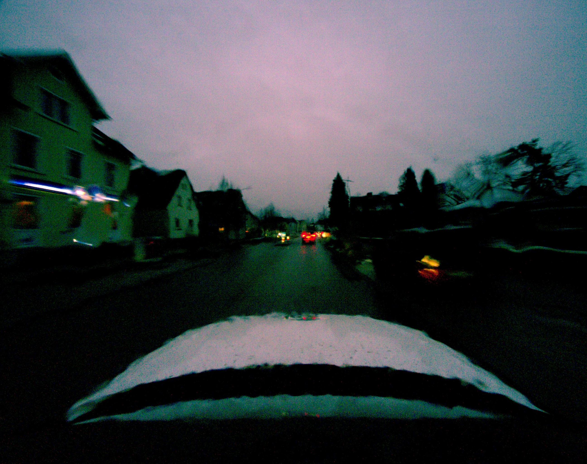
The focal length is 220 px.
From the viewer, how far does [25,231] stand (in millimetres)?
12330

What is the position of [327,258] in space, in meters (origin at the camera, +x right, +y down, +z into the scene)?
(1.70, 1.53, 12.42)

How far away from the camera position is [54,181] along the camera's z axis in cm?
1360

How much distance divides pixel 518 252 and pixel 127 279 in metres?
13.2

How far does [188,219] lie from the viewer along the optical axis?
30.1 meters

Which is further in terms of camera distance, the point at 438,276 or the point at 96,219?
the point at 96,219

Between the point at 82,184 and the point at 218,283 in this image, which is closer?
the point at 218,283

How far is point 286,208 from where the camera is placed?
26.1 meters

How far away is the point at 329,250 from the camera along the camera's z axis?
16184 millimetres

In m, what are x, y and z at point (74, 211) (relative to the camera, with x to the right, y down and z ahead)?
(-15.59, -1.30, 15.33)

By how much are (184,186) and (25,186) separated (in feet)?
56.9

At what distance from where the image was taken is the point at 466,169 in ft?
29.3

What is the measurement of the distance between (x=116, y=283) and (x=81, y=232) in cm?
805

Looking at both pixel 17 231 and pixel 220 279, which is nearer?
pixel 220 279

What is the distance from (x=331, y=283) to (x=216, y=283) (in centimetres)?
364

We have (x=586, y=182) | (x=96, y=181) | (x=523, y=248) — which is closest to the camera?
(x=586, y=182)

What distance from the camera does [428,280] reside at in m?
4.44

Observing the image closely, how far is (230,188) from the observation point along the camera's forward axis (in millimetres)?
26427

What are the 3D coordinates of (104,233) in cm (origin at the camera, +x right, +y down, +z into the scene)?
(-1488, 23, 1690)

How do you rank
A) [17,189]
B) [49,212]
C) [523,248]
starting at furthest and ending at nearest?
[49,212] > [17,189] > [523,248]

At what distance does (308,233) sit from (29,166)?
22.9m

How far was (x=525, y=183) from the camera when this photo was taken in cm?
4847

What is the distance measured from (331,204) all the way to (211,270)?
103 ft
